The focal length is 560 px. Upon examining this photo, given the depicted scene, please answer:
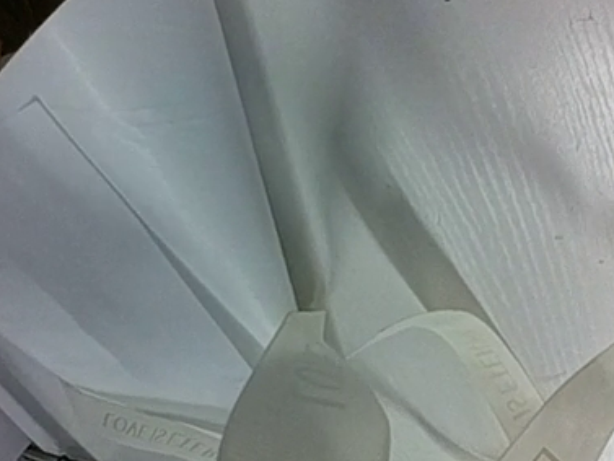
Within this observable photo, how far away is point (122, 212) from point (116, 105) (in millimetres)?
46

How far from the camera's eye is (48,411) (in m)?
0.572

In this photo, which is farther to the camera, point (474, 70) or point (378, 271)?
point (378, 271)

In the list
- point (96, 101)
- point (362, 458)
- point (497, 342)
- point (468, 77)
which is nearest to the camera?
point (362, 458)

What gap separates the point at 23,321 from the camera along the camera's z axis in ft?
0.921

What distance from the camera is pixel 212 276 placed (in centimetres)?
19.6

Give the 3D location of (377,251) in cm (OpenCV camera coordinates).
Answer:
(2.8, 0.8, 22.4)

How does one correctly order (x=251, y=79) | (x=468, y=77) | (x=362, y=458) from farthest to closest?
(x=251, y=79), (x=468, y=77), (x=362, y=458)

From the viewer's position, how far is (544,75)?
0.154 meters

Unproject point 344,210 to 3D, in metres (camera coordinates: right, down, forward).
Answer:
(0.015, -0.008, 0.218)

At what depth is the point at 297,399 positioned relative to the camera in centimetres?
10.0

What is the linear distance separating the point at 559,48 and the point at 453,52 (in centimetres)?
3.3

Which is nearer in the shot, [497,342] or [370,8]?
[370,8]

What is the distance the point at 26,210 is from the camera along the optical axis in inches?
7.89

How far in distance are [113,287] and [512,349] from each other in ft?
0.554

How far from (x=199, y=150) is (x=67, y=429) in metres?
0.536

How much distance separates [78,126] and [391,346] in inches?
6.65

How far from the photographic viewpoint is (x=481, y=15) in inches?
5.95

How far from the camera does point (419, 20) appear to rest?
160mm

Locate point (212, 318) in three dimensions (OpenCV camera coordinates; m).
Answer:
(-0.036, 0.034, 0.213)

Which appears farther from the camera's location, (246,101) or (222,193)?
(246,101)

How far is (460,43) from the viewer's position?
159 millimetres

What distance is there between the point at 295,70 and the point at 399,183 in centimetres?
5.4
